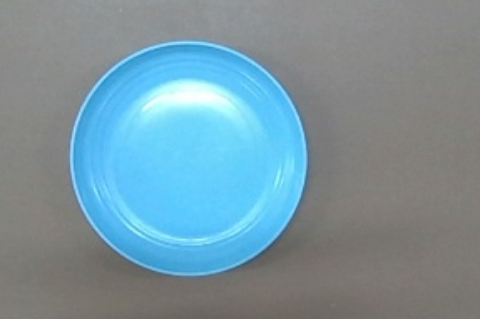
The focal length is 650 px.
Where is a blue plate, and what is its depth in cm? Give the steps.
Position in the image: (189, 141)
Opposite edges: (71, 158), (306, 158)
Size in pixels = 306 − 71 = 235 px
Physical size ≈ 19.6 cm
Distance from the camera = focal length × physical size / size in pixels = 650 × 19.6 / 235 = 54.2 cm
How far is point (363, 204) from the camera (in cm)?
57.1
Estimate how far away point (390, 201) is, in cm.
57.1
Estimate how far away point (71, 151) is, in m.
0.54
